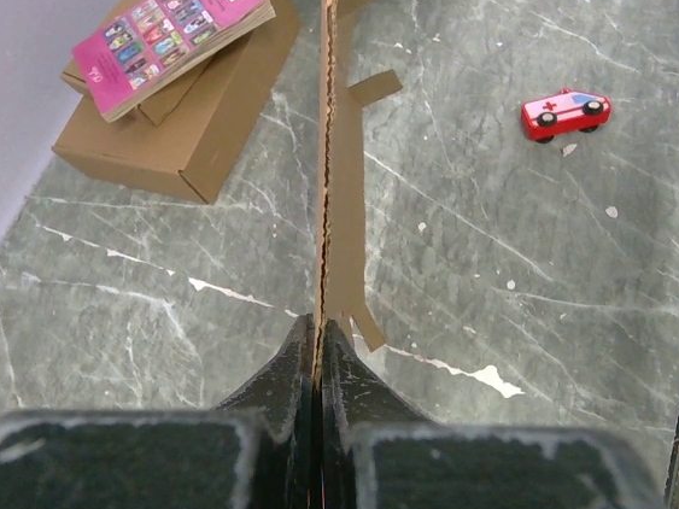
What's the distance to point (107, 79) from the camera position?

474 mm.

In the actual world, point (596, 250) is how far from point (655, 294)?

54 mm.

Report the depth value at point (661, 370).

353 mm.

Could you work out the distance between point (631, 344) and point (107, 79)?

533 mm.

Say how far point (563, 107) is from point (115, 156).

440 mm.

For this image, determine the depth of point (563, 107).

435 mm.

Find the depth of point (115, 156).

485 mm.

